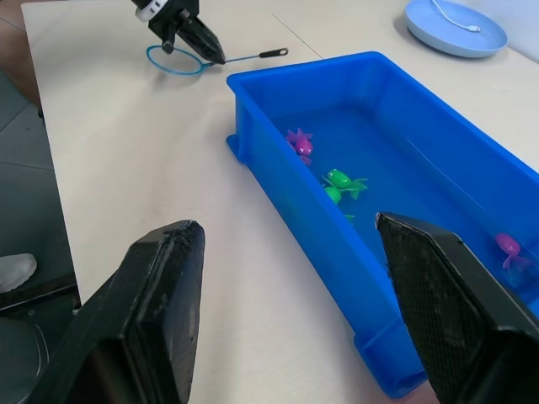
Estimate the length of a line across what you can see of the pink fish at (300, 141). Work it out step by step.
True size ≈ 2.9 cm
Edge pixels: (287, 136), (312, 146)
Size in pixels = √((312 - 287)² + (146 - 136)²) = 27 px
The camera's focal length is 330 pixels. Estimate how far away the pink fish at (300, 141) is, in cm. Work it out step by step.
Depth = focal length × true size / size in pixels = 330 × 2.9 / 27 = 35.4 cm
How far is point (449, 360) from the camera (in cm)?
6.3
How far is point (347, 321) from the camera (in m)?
0.270
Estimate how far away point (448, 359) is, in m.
0.063
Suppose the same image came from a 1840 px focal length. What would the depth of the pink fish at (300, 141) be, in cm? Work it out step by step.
Depth = focal length × true size / size in pixels = 1840 × 2.9 / 27 = 197.6 cm
